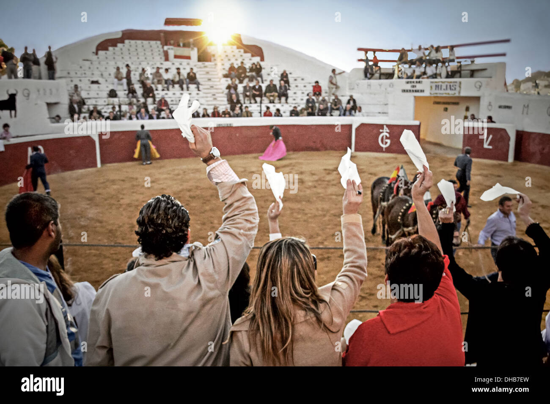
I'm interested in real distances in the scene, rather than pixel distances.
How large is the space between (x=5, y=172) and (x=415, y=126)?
12.8 metres

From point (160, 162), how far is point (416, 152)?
1381cm

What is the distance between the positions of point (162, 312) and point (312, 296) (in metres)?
0.54

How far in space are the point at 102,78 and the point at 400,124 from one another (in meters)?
12.1

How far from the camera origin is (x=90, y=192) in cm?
1078

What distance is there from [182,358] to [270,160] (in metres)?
13.9

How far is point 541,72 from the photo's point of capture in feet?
50.7

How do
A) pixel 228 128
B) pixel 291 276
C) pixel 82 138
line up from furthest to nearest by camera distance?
pixel 228 128 > pixel 82 138 > pixel 291 276

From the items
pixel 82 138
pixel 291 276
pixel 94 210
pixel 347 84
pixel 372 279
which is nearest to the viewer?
pixel 291 276

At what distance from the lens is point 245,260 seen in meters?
1.83

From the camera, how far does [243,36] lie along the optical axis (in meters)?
23.9

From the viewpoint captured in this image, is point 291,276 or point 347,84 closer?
point 291,276

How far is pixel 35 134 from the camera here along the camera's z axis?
13.6m

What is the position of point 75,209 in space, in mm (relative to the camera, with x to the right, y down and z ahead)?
(-4060, 159, 9266)

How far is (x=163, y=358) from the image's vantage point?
167 cm

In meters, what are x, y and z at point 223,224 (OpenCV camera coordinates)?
(-0.21, 0.09, 1.86)

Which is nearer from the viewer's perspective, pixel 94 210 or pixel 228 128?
pixel 94 210

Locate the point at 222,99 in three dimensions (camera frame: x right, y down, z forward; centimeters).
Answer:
(-227, -447, 1975)

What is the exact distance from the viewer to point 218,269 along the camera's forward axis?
5.63 ft

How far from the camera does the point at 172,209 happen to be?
1.67m

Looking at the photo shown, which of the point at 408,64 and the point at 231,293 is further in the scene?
the point at 408,64

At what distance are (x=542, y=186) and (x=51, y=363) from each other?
1206cm

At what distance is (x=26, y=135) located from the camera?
1338 centimetres
